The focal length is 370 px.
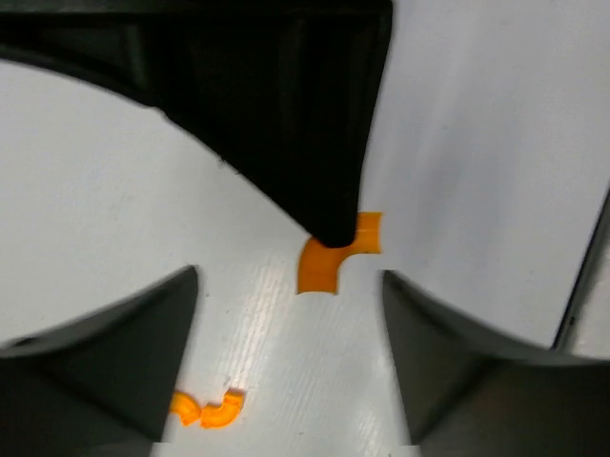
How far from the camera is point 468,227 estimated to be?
30.2cm

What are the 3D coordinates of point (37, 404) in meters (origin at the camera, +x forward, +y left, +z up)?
(0.058, 0.042, -0.027)

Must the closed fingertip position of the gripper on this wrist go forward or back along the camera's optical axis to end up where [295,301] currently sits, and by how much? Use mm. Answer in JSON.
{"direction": "forward", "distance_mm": 166}

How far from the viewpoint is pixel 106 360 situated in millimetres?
77

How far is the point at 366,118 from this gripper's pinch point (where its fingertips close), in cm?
7.0

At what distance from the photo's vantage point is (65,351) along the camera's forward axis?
0.219 ft

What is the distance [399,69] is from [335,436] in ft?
1.023

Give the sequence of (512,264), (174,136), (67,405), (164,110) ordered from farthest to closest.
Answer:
(174,136) > (512,264) > (164,110) > (67,405)

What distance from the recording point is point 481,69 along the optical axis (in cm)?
30.3

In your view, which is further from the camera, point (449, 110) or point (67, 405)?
point (449, 110)

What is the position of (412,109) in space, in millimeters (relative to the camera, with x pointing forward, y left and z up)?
(308, -90, 101)

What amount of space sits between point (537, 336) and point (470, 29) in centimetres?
25.6

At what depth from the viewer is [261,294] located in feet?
1.047

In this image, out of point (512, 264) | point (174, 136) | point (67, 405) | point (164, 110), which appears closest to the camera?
point (67, 405)

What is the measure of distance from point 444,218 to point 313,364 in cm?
16.3

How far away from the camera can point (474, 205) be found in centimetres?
30.2

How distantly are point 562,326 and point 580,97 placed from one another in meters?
0.183

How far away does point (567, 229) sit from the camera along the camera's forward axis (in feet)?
0.964

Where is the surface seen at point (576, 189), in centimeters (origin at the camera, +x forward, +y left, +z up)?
(29.4, -21.7, 3.3)

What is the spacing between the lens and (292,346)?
31.6 centimetres

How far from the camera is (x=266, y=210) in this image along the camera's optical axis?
0.320m

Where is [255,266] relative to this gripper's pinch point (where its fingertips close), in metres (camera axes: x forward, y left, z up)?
(0.171, 0.035, -0.012)

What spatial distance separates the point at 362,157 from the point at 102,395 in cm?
9.2

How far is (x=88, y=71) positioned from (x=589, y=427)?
0.112 meters

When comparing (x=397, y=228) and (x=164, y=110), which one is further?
(x=397, y=228)

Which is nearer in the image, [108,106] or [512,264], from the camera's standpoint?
[512,264]

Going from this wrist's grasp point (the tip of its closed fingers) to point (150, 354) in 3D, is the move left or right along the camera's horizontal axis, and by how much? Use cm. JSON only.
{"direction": "left", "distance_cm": 3.6}
